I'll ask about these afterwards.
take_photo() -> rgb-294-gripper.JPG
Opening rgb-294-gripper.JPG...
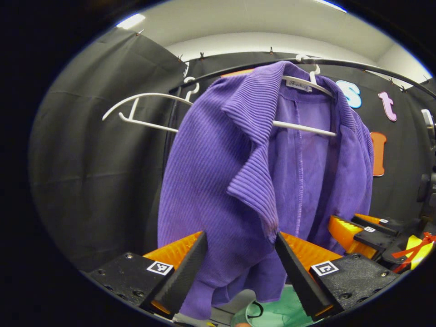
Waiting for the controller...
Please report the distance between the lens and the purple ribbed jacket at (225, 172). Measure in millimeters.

about 136 millimeters

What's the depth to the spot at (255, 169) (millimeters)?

about 108 millimeters

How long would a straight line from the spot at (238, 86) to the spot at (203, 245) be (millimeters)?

about 195 millimeters

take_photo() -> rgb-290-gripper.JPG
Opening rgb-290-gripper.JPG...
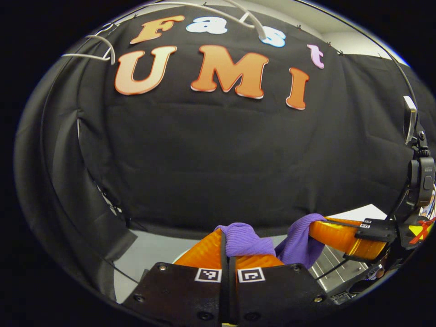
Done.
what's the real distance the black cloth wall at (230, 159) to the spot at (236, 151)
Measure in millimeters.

about 52 millimeters

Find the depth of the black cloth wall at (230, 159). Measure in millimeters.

about 695 millimeters

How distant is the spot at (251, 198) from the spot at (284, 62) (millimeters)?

about 890 millimeters

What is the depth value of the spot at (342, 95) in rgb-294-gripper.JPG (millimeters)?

about 146 millimeters

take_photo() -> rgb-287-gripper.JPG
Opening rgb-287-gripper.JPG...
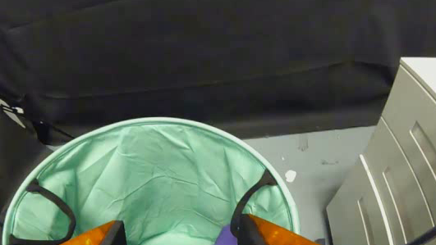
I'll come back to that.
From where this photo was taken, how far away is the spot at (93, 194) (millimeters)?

about 418 millimeters

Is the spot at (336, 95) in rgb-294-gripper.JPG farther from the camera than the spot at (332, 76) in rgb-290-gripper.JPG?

no

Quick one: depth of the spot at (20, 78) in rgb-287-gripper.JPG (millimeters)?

about 739 millimeters

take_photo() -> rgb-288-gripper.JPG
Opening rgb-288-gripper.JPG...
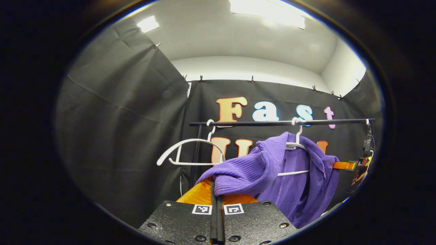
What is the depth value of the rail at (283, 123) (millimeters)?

about 291 millimeters

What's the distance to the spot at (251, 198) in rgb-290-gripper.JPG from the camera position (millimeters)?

about 793 millimeters

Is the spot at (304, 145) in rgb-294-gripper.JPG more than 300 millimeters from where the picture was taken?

no

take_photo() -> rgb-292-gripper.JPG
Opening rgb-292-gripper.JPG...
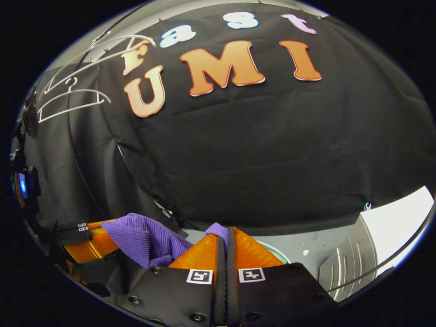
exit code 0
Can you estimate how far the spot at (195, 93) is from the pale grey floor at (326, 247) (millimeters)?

about 1400 millimeters

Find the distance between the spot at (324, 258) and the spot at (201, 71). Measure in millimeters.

about 1494 millimeters

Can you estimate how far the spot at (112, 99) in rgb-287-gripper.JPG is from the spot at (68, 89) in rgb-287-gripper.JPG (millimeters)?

about 167 millimeters

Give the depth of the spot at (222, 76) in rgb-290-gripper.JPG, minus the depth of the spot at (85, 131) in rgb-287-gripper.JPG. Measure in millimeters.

-444 millimeters

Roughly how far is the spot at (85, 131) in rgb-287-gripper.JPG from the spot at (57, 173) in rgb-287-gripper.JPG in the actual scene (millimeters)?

about 699 millimeters

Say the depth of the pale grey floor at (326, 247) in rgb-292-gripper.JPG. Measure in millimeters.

about 658 millimeters

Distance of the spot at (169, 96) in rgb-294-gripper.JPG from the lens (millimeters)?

about 298 millimeters

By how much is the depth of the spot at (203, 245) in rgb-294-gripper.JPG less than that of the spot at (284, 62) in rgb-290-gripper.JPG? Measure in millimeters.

400 millimeters

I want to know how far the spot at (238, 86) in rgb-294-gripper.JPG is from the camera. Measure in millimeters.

about 140 millimeters

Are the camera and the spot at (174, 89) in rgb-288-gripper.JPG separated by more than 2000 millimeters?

no

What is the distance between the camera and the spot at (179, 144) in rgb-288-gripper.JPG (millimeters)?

about 252 millimeters

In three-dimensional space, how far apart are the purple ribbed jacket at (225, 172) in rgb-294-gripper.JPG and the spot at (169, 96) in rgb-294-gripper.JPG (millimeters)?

about 279 millimeters

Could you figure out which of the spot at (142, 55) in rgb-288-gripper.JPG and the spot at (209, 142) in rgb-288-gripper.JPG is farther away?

the spot at (142, 55) in rgb-288-gripper.JPG

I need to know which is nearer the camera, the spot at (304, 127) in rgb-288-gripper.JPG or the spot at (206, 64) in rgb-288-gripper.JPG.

the spot at (304, 127) in rgb-288-gripper.JPG

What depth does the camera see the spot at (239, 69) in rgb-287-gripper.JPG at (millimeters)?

about 856 millimeters

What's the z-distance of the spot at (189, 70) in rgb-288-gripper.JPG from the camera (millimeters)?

about 2375 millimeters

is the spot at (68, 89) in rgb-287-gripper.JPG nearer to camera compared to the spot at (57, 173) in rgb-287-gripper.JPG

no

